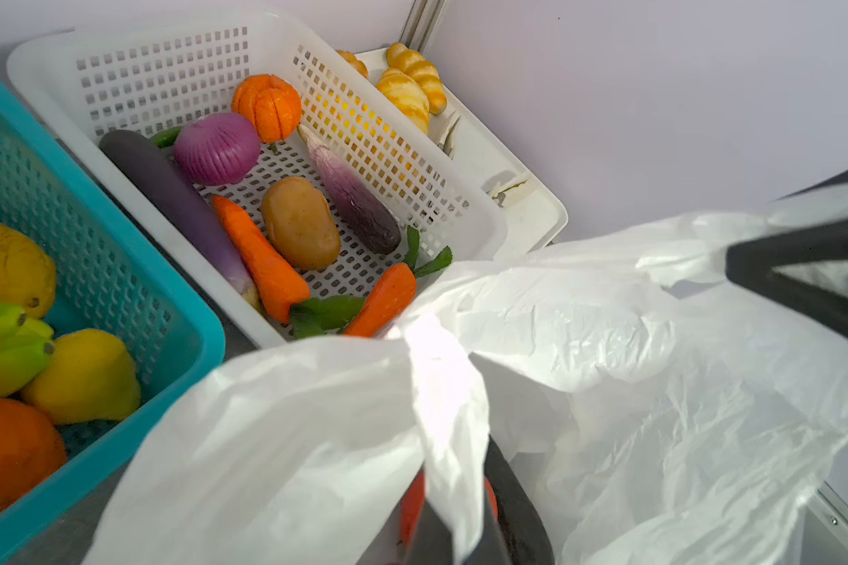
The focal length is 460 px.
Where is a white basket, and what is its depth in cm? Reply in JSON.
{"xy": [147, 76], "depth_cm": 41.6}
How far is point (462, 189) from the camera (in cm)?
47.4
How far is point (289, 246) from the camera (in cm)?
41.5
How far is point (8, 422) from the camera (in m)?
0.253
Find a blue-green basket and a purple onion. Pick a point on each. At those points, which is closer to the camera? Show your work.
Blue-green basket: pixel (125, 292), depth: about 30.5 cm
Purple onion: pixel (216, 150), depth: about 41.1 cm
Compare the depths: 30.5 < 41.1
Closer to the camera: blue-green basket
